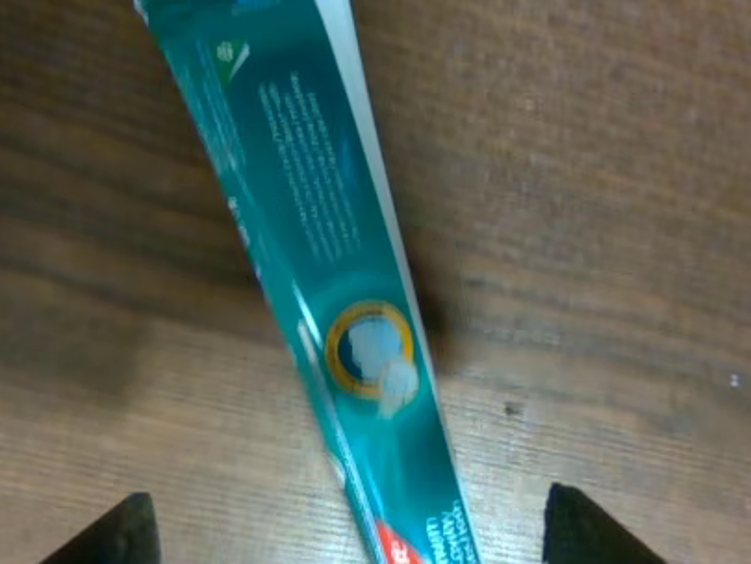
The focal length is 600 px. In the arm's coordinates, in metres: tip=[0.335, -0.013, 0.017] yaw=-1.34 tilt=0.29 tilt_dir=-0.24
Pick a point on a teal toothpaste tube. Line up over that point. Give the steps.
Teal toothpaste tube: pixel (254, 30)
Where the gripper would land: (312, 457)
Gap right in the picture ≈ -0.010 m
Gap up in the picture ≈ 0.074 m
Picture right, in the arm's axes = (cos(yaw), sin(yaw)) = (cos(-1.34), sin(-1.34)) = (0.229, -0.973)
Picture up, in the arm's axes = (-sin(yaw), cos(yaw)) = (0.973, 0.229)
Move = gap right * picture right + gap up * picture up = -0.010 * (0.229, -0.973) + 0.074 * (0.973, 0.229) = (0.070, 0.027) m
Target = tip + move = (0.335, -0.013) + (0.070, 0.027) = (0.405, 0.014) m
Length of the move = sqrt(0.070^2 + 0.027^2) = 0.075 m
Lined up before moving (within 0.02 m)? 0.075 >= 0.02, so no
